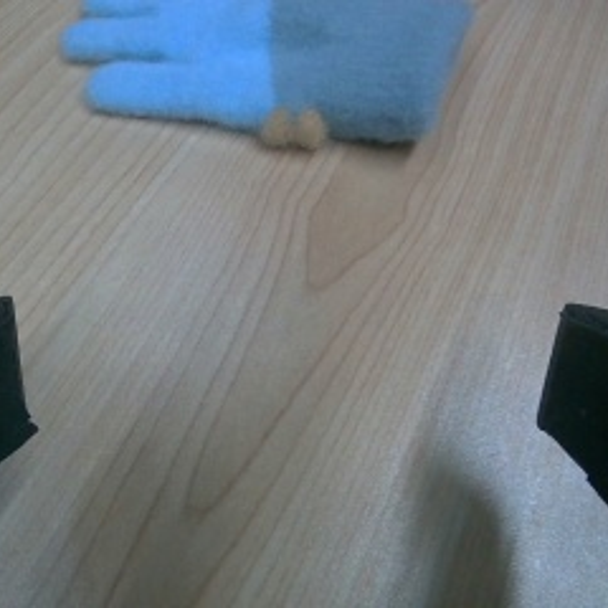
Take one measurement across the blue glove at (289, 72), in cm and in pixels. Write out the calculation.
Real size ≈ 10.6 cm
Opposite edges: (95, 72), (449, 72)
Size in pixels = 449 - 95 = 354 px
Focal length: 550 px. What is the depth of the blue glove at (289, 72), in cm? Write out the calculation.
Depth = focal length * real size / size in pixels = 550 * 10.6 / 354 = 16.5 cm
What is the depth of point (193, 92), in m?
0.164
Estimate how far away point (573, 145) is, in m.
0.156
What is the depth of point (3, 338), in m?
0.082
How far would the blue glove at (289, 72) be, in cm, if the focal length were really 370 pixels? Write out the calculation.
Depth = focal length * real size / size in pixels = 370 * 10.6 / 354 = 11.1 cm
